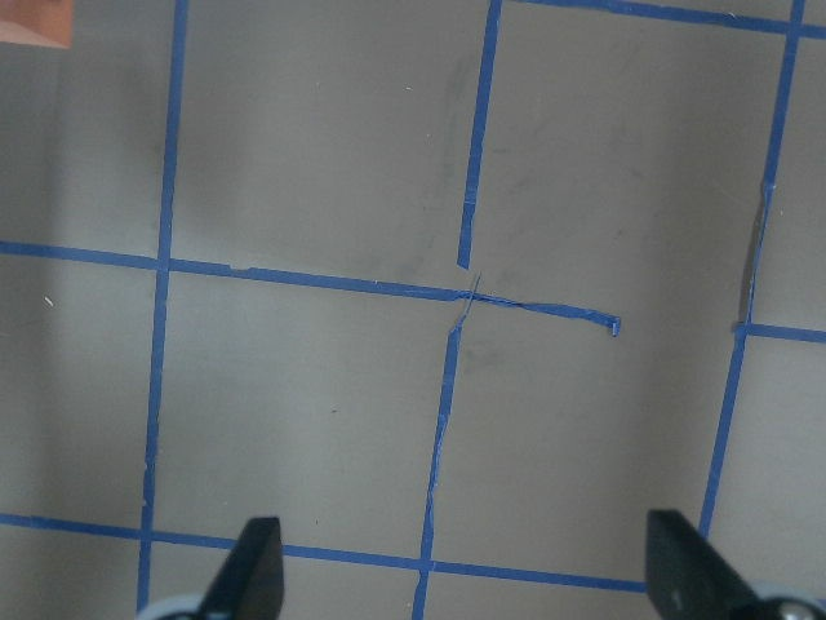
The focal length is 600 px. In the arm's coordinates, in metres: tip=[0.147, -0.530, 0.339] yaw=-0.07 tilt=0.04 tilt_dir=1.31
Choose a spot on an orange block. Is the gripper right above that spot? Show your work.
Orange block: pixel (32, 22)
Spot straight below the gripper: (430, 355)
Offset right in the picture ≈ -0.247 m
Offset up in the picture ≈ 0.232 m
Picture right, in the arm's axes = (cos(yaw), sin(yaw)) = (cos(-0.07), sin(-0.07)) = (0.998, -0.070)
Picture up, in the arm's axes = (-sin(yaw), cos(yaw)) = (0.070, 0.998)
Move = offset right × picture right + offset up × picture up = -0.247 × (0.998, -0.070) + 0.232 × (0.070, 0.998) = (-0.230, 0.249) m
Target = tip + move = (0.147, -0.530) + (-0.230, 0.249) = (-0.083, -0.281) m
Length of the move = √((-0.230)² + 0.249²) = 0.339 m
Lined up (within 0.02 m)? 0.339 ≥ 0.02, so no
